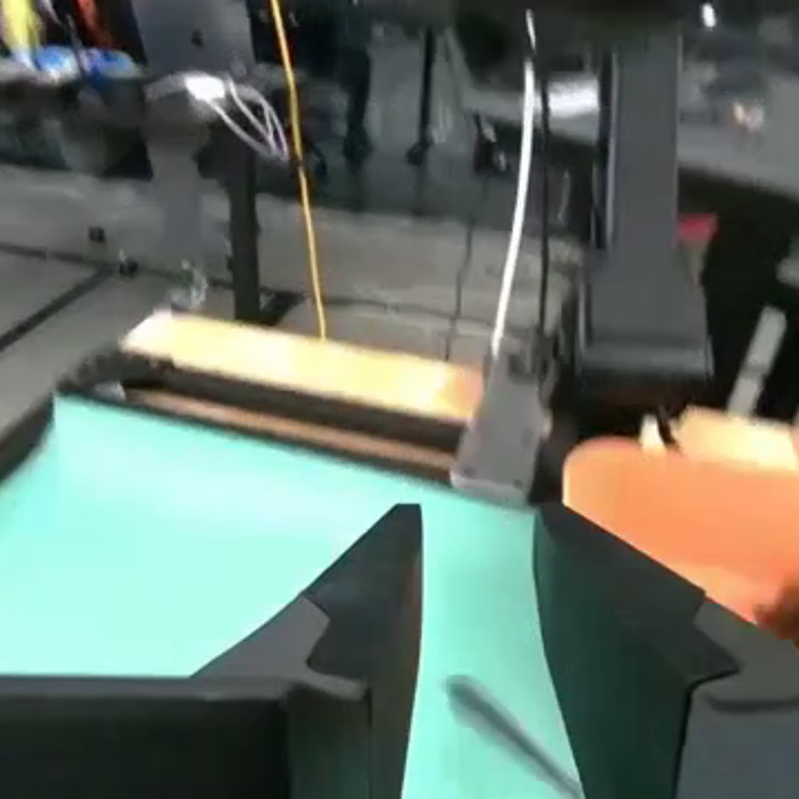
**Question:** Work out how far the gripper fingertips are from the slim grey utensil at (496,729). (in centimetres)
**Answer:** Approximately 26.9 centimeters.

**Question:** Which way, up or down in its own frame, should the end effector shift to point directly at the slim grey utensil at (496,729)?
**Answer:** Down.

